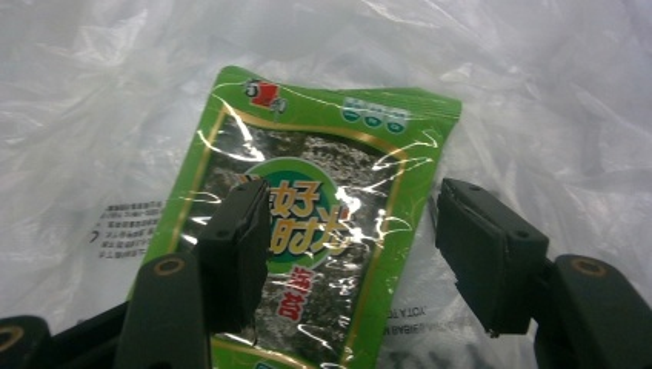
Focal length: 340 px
The distance from the camera to the spot at pixel <542, 116> is 5.6 in.
In camera coordinates, the spot at pixel <372, 348> has a depth of 4.9 in.
The photo places the green snack packet at <308, 200> at a depth of 5.6 in.
As the crow flies, the spot at pixel <219, 100> to the green snack packet at <308, 200> is 2.4 in.
Of the spot at pixel <428, 277> and the spot at pixel <383, 66>, the lower depth value goes to the spot at pixel <428, 277>.
From the lens, the spot at pixel <452, 308> is about 5.3 in away.
From the lens, the spot at pixel <102, 126> is about 6.8 in away.
